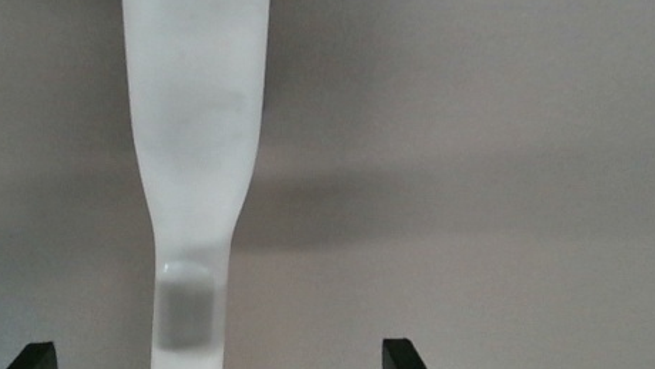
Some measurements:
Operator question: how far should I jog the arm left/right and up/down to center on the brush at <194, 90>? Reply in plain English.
Needs 0.7 cm to the left and 7.7 cm up to point at the brush at <194, 90>.
